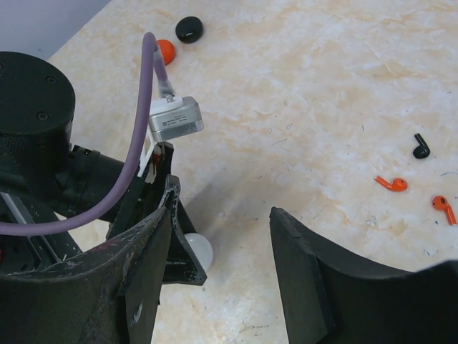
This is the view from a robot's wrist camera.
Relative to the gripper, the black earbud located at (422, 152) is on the right.
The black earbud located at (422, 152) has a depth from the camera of 0.311 meters.
